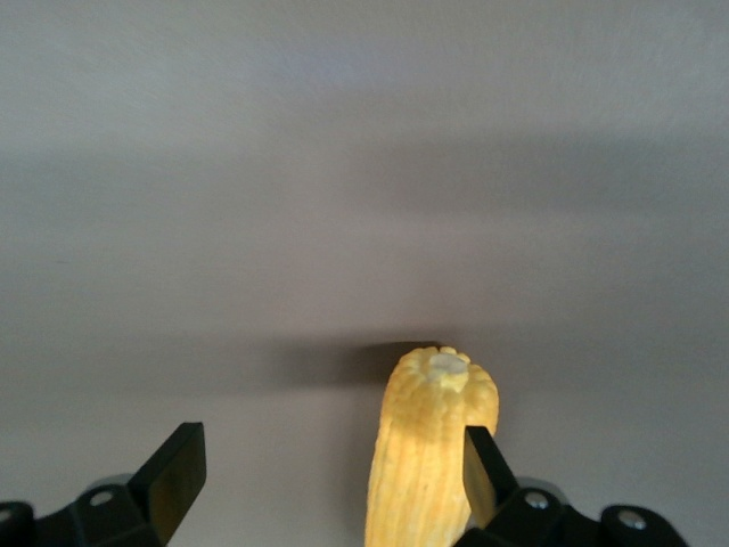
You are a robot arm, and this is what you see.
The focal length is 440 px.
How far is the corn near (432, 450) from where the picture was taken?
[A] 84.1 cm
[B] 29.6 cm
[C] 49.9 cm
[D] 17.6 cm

[D]

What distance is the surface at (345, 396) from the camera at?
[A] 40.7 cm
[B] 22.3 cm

[B]

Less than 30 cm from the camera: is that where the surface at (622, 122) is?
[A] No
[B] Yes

[B]

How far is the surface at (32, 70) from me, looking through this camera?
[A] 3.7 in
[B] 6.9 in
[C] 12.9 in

[B]

